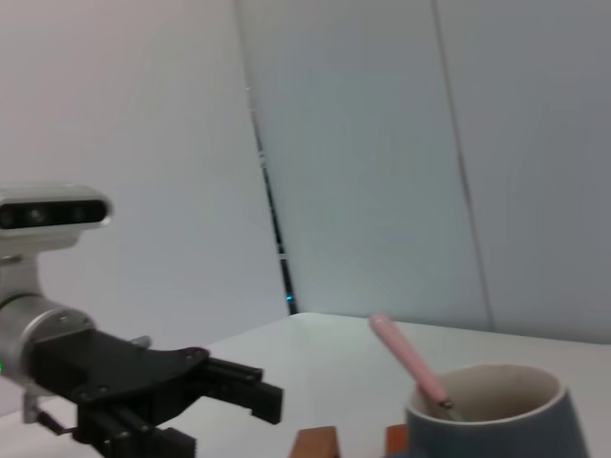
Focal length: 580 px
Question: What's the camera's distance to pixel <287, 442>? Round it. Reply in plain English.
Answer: That's 48 centimetres.

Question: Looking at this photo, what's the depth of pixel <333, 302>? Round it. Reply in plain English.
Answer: 91 centimetres, roughly.

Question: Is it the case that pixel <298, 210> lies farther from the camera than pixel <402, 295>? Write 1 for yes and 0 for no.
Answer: 1

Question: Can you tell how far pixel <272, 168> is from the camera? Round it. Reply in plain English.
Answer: Around 97 centimetres.

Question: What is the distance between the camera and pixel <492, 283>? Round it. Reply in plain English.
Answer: Estimated at 67 centimetres.

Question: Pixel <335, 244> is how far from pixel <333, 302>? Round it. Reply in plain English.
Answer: The distance is about 10 centimetres.

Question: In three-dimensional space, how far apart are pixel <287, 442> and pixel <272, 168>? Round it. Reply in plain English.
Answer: Looks like 56 centimetres.

